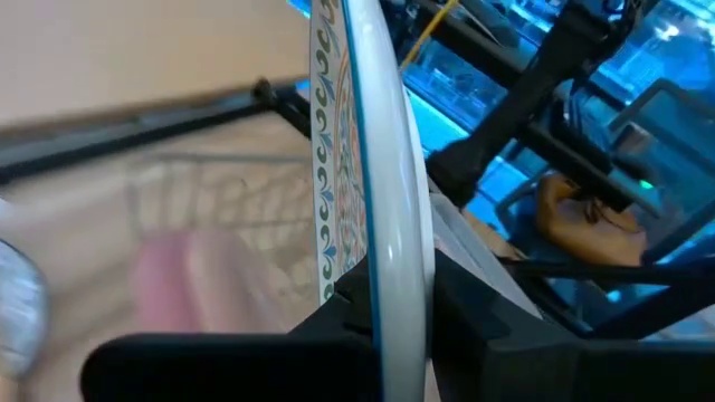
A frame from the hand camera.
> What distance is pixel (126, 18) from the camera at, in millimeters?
750 mm or so.
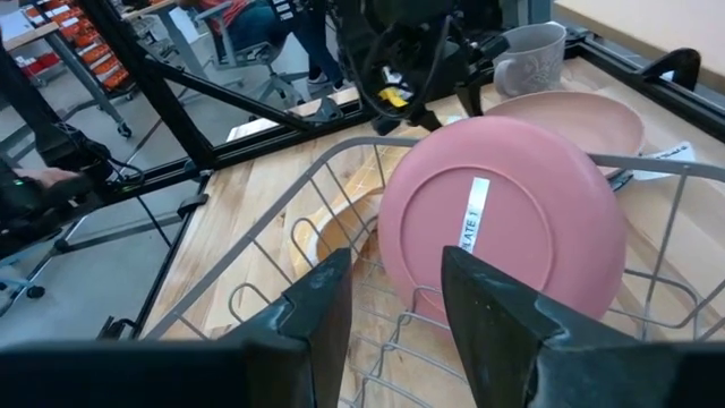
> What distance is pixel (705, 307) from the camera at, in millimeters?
287 mm or so.
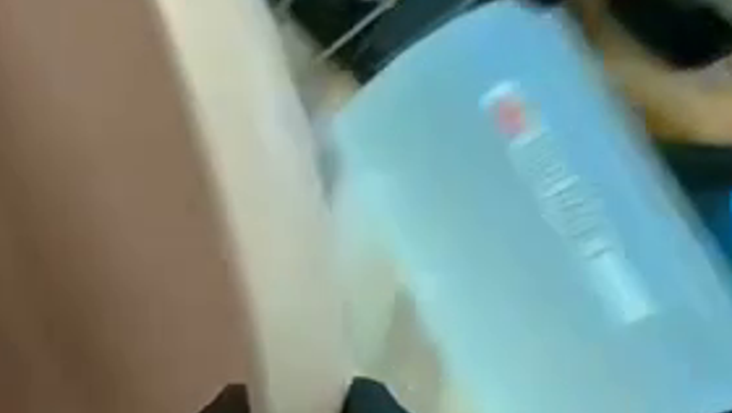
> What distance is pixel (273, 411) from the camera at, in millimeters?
86 mm or so.
